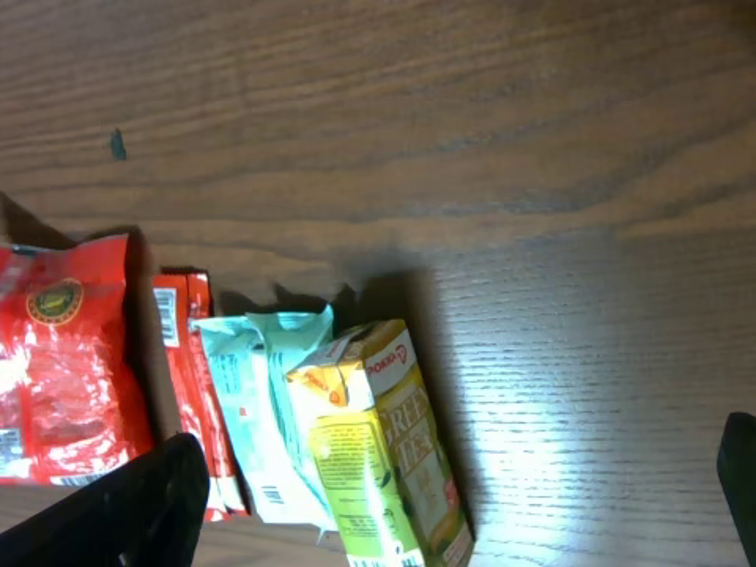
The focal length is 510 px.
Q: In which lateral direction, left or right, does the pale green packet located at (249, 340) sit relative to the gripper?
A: left
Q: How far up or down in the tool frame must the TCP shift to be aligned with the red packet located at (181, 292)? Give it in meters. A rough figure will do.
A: down by 0.05 m
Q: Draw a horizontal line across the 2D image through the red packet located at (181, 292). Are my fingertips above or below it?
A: below
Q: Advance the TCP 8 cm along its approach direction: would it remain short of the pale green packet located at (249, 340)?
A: yes
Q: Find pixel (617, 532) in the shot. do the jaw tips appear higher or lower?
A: higher
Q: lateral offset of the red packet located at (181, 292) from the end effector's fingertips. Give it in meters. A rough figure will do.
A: left by 0.15 m
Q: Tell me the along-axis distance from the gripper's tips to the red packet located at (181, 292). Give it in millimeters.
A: 180 mm
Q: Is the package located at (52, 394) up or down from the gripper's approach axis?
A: down
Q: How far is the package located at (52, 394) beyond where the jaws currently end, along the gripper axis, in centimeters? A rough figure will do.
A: 16 cm
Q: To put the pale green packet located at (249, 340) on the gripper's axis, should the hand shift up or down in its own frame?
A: down
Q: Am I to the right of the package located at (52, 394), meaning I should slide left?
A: yes
